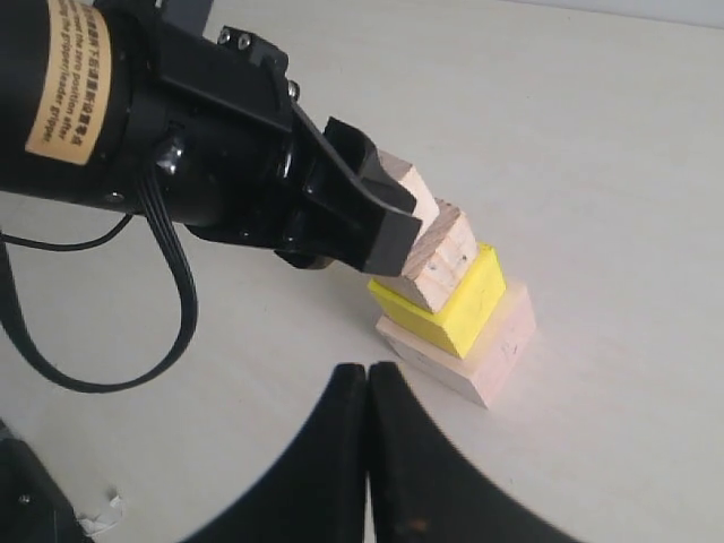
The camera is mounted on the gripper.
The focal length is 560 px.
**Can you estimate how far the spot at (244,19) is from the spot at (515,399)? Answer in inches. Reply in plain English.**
The distance from the spot at (515,399) to the spot at (244,19) is 26.9 in.

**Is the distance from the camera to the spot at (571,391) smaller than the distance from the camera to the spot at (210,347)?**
Yes

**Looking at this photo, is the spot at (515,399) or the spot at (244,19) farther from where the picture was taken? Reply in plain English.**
Of the two, the spot at (515,399) and the spot at (244,19), the farther is the spot at (244,19).

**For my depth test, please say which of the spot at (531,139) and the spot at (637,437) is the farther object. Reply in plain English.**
Of the spot at (531,139) and the spot at (637,437), the camera is farther from the spot at (531,139).

